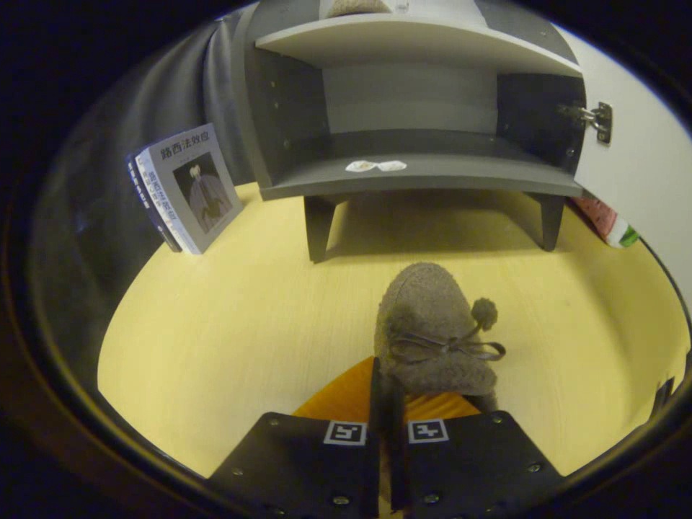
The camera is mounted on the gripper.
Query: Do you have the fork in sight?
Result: Nope
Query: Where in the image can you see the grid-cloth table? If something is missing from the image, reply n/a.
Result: n/a
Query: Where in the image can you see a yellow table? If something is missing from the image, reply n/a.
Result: (223,339)
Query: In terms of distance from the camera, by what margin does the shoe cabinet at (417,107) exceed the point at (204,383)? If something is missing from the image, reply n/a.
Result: 0.168 metres
